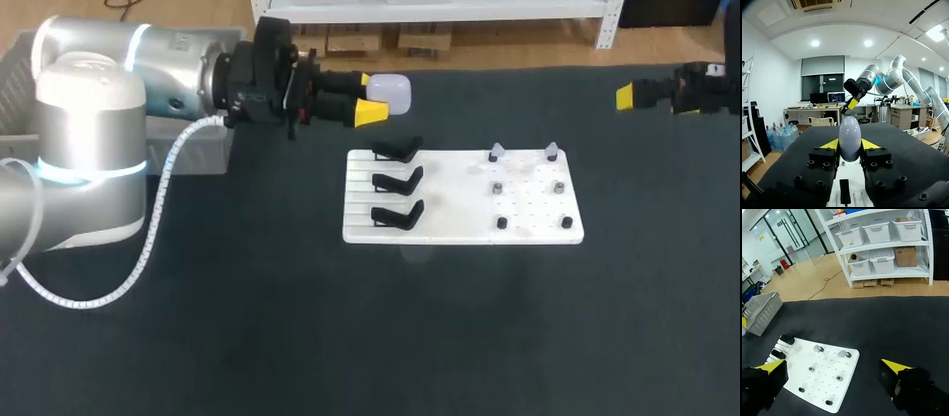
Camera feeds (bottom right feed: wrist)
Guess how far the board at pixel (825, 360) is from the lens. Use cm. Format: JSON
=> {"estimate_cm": 30.1}
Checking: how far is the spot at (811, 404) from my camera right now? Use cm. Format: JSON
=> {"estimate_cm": 22.9}
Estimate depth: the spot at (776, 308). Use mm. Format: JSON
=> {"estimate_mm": 565}
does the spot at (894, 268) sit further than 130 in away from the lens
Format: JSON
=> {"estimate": false}
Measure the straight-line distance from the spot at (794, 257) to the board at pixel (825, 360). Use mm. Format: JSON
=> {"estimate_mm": 4487}
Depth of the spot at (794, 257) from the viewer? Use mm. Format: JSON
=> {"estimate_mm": 3904}
